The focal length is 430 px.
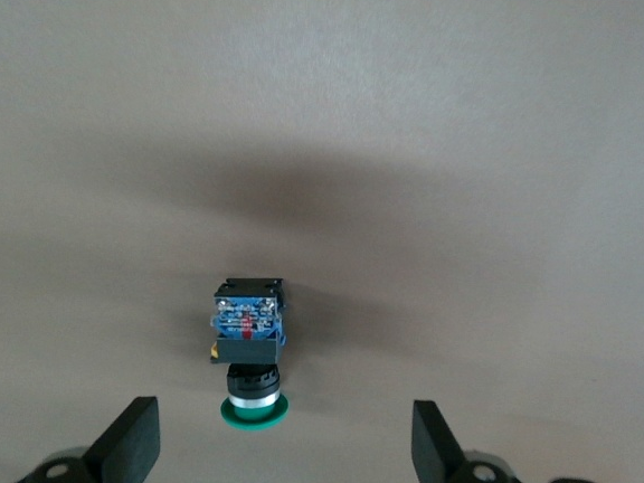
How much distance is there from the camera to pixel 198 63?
0.213m

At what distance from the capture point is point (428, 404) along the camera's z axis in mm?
138

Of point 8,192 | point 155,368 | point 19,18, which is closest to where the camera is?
point 19,18

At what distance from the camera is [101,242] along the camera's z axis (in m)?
0.238

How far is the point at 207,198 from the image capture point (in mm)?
231

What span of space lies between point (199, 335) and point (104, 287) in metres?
0.061

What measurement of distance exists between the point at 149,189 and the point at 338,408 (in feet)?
0.557

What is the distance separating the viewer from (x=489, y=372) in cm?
25.7

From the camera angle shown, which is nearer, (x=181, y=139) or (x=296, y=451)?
(x=181, y=139)

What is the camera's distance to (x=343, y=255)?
0.782 ft

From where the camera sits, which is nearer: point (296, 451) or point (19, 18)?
point (19, 18)

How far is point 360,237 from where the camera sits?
0.773 ft

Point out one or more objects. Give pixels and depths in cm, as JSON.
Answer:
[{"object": "button", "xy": [252, 352], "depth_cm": 22.4}]

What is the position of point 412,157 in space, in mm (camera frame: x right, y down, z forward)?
(46, -43, 224)

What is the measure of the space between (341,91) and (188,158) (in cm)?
8.6

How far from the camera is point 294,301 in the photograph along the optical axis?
0.246 metres

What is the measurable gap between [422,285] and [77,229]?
193 millimetres

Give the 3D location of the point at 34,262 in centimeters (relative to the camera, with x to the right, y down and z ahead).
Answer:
(-16.3, 1.2, 24.1)
